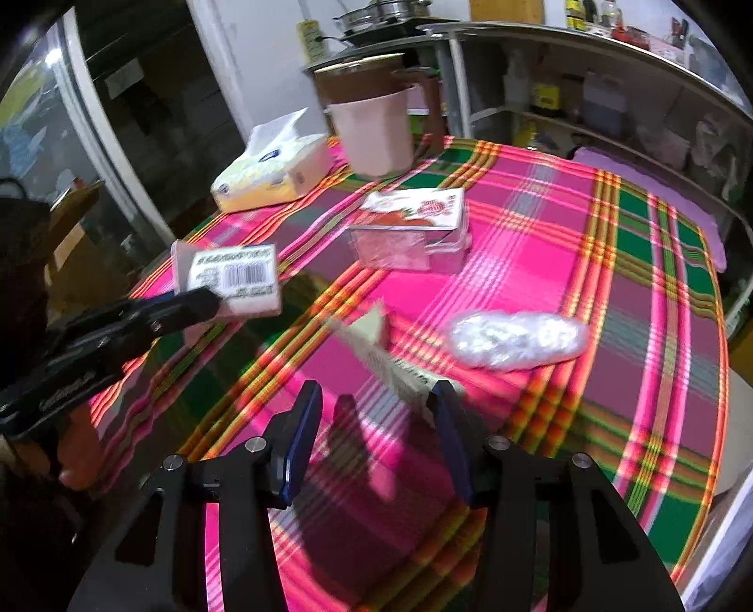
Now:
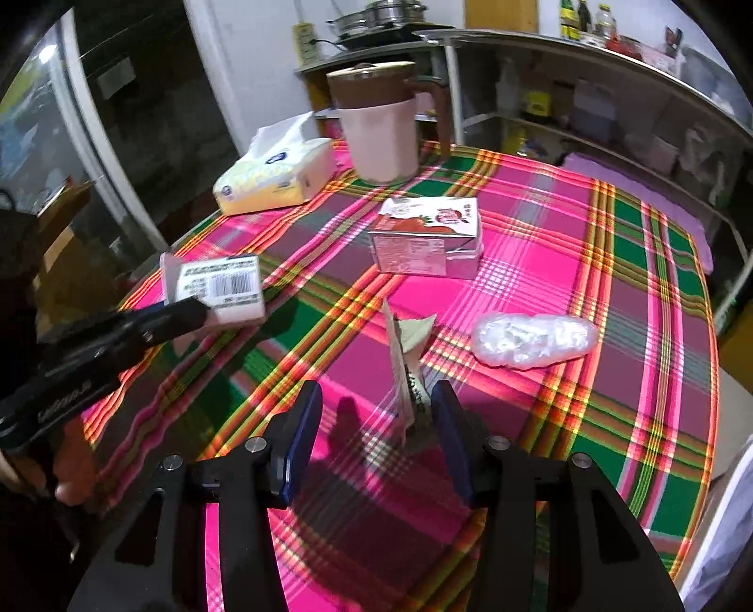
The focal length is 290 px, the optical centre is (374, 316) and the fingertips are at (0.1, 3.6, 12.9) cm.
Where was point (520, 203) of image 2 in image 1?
[516, 194]
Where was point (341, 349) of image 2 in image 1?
[316, 346]
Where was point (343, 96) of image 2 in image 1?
[332, 91]
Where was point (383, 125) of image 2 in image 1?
[372, 119]
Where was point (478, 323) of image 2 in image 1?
[453, 320]
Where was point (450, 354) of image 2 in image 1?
[425, 354]
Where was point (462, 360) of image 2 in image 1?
[438, 360]
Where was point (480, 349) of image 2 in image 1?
[454, 349]
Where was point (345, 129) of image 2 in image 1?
[337, 124]
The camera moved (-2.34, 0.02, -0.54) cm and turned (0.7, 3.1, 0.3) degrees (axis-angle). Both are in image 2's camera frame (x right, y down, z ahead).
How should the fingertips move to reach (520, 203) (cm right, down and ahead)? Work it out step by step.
Same point in image 1: (516, 194)
Lens distortion: too large to triangulate
Depth ≈ 23.5 cm
Right of the camera ≈ 13.8 cm
Down from the camera ≈ -10.8 cm
From the fingertips = (right, down, depth) - fingertips = (13.8, -10.8, 23.5) - (0.1, 3.6, 12.9) = (13.7, -14.4, 10.6) cm
Would the fingertips close on that exact spot? no
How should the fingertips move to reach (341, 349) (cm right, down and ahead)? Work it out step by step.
Same point in image 1: (316, 346)
Lens distortion: small
With the camera's turn undone = (316, 346) rotated by (-0.7, -3.1, -0.3) degrees = (300, 350)
Disparity in x = 300 - 341 = -41 px
Pixels from centre = 300 - 374 = -74 px
Depth = (focal length · move right - pixels from centre · move ahead) / disparity = (290 · (-2.34) - (-74) · (-0.54)) / (-41) = (-678.6 - 39.96) / (-41) = -718.56 / (-41) = 17.5 cm
Right of the camera = (x - centre x) · depth / focal length = (341 - 374) · 17.5 / 290 = -2.0 cm
Down from the camera = (y - centre y) · depth / focal length = (349 - 316) · 17.5 / 290 = 2.0 cm
From the fingertips = (right, down, depth) - fingertips = (-2.0, 2.0, 17.5) - (0.1, 3.6, 12.9) = (-2.1, -1.6, 4.6) cm
Would the fingertips close on that exact spot? no
